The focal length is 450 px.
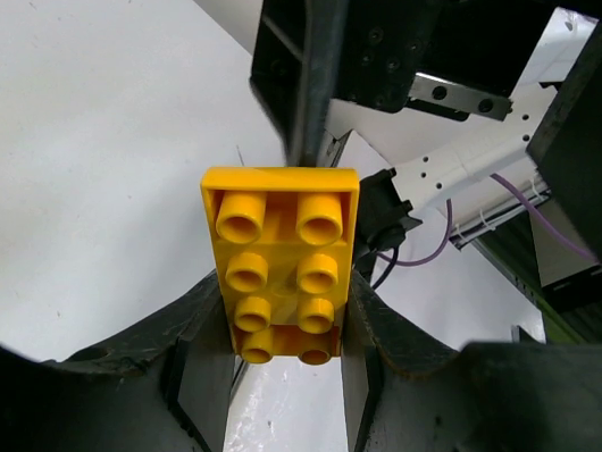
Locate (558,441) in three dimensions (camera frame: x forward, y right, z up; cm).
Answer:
(2.9, 1.7, -1.4)

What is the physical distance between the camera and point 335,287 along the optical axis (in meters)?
0.109

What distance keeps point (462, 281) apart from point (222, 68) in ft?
1.887

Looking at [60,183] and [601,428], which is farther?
[60,183]

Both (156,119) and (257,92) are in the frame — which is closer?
(257,92)

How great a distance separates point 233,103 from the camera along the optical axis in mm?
665

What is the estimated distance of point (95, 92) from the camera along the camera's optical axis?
1.694 feet

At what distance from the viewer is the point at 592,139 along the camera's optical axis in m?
0.137

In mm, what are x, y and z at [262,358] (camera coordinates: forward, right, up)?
(129, -11, -38)

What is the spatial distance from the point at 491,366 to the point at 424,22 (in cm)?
14.9

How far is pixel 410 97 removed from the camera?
0.178 m

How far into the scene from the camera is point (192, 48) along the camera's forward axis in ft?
2.196

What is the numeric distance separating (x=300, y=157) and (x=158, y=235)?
0.398 metres

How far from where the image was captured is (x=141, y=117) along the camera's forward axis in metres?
0.540

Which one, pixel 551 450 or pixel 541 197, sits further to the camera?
pixel 541 197

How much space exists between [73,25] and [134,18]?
100mm

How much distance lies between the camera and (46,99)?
47.0 centimetres
